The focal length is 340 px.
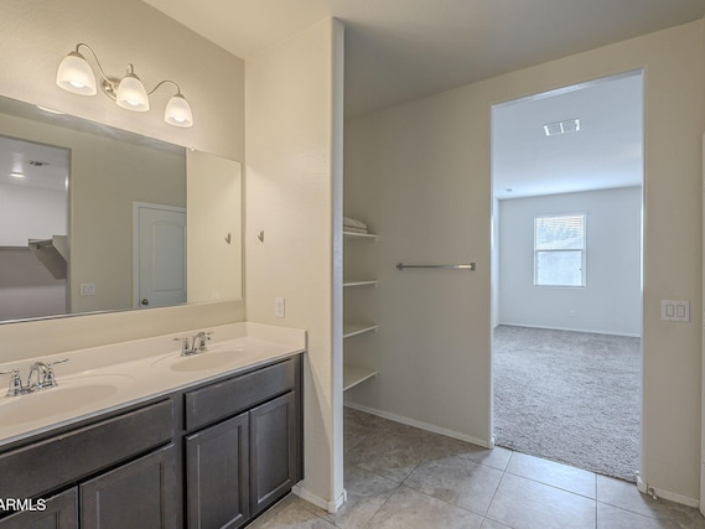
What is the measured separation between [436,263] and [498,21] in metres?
1.56

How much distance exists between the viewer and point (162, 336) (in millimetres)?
1839

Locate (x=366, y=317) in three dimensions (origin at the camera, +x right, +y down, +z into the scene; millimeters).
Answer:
(123, 478, 3054)

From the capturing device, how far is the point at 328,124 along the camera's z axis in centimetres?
185

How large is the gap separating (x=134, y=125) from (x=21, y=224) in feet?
2.24

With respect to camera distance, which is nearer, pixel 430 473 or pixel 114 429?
pixel 114 429

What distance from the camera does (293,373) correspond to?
1.89 metres

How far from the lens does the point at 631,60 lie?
199 centimetres

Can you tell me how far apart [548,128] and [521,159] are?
1028 millimetres

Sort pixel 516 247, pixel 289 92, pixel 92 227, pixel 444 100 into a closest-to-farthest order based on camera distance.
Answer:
pixel 92 227, pixel 289 92, pixel 444 100, pixel 516 247

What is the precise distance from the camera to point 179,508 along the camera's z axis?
1.37m

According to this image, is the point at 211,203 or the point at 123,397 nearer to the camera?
the point at 123,397

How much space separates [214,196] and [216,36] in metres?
0.93

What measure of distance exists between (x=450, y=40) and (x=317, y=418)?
232 cm

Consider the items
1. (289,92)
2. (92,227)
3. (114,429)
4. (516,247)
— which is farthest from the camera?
(516,247)

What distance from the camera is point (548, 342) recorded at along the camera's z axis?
5658 mm

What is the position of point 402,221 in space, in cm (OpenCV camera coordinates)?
(42, -36, 286)

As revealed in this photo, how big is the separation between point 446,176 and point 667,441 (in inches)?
82.2

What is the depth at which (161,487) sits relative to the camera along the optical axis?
132cm

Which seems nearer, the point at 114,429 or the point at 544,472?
the point at 114,429

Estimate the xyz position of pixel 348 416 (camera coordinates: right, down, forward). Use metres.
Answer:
(-0.03, 1.34, 2.99)

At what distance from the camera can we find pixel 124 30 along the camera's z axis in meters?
1.70

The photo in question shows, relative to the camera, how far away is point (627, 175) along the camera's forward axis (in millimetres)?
5184
